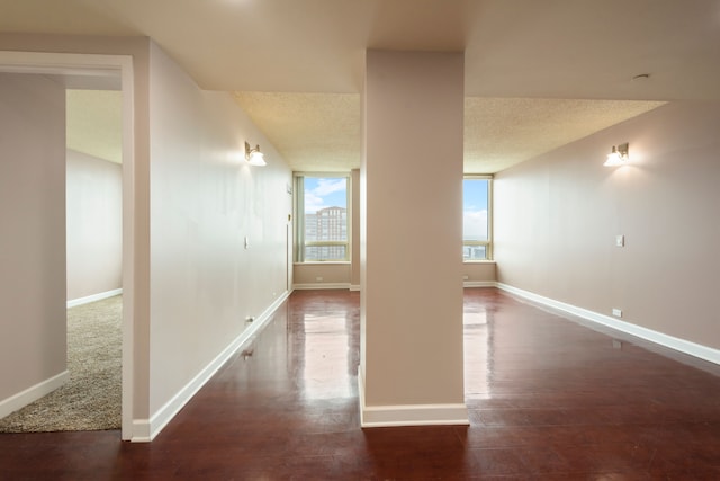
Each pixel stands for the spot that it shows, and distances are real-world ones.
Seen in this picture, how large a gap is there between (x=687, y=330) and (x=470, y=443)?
121 inches

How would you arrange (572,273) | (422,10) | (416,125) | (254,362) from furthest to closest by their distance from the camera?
(572,273), (254,362), (416,125), (422,10)

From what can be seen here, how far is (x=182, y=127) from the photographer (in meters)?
2.27

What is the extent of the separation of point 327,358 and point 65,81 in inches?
121

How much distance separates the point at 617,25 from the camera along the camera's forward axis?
176 cm

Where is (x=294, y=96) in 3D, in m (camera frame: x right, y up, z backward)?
(-0.65, 1.43, -3.13)

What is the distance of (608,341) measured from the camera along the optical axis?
11.7ft

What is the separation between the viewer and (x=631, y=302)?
391 centimetres

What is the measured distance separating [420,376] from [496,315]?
126 inches

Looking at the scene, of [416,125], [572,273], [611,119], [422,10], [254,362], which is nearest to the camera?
[422,10]

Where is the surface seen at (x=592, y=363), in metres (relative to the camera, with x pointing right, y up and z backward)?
(2.20, -1.16, -2.99)

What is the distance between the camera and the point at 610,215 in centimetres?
420

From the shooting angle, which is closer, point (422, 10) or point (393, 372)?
point (422, 10)

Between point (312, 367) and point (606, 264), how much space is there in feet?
13.5

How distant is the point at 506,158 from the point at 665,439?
5010mm

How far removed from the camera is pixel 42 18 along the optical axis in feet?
5.68

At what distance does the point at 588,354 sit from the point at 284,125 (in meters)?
4.28

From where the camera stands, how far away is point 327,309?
520 centimetres

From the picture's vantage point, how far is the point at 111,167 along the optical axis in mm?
6281

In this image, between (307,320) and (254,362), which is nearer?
(254,362)

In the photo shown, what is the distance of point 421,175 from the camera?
204 cm

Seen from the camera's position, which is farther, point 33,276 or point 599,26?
point 33,276

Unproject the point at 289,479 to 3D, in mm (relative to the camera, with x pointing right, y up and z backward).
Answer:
(-355, -1203, -1592)
